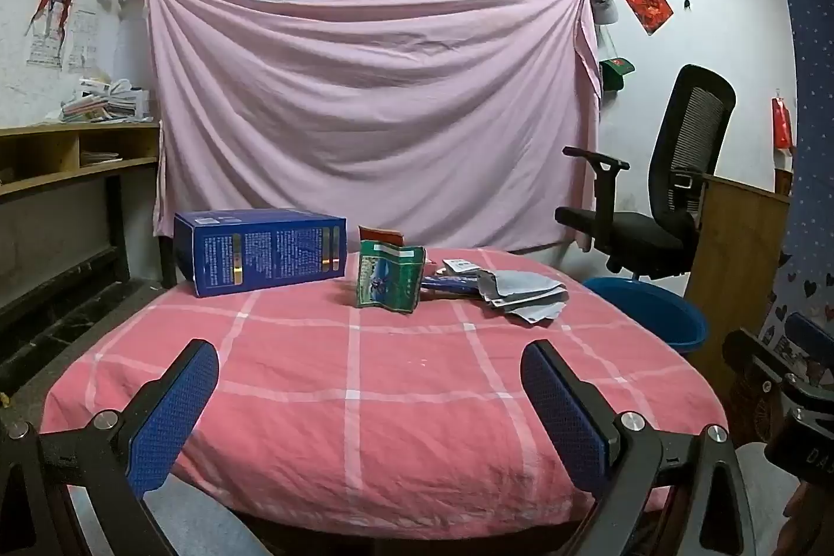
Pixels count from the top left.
[request] To get the blue bucket at pixel x=665, y=314 over to the blue box at pixel x=234, y=250, would it have to go right or left in the image? Format: JSON
[reply] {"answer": "left"}
[request] From this view, does the green packet appear wider than 3 cm? Format: JSON
[reply] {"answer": true}
[request] Is the green packet to the right of the blue box at pixel x=234, y=250 or to the left of it, in the image? Format: JSON
[reply] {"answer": "right"}
